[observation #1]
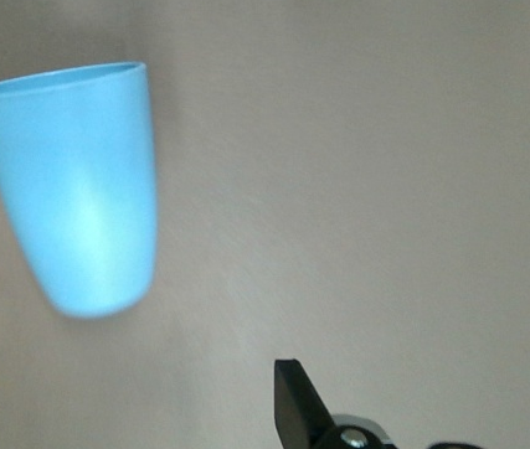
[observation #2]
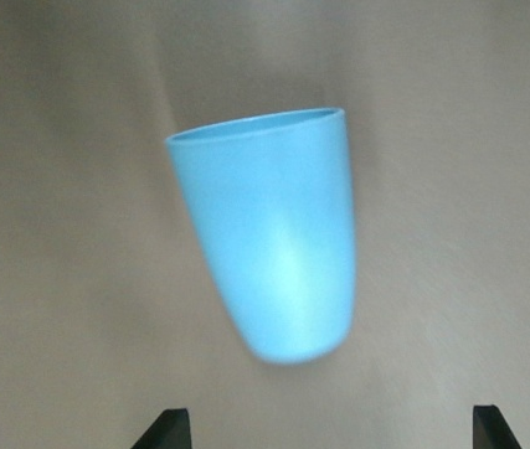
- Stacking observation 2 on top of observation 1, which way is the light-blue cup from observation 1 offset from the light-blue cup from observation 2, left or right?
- Left.
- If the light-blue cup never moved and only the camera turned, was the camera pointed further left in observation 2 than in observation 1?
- Yes.
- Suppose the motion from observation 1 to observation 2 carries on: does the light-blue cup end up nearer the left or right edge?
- Right.
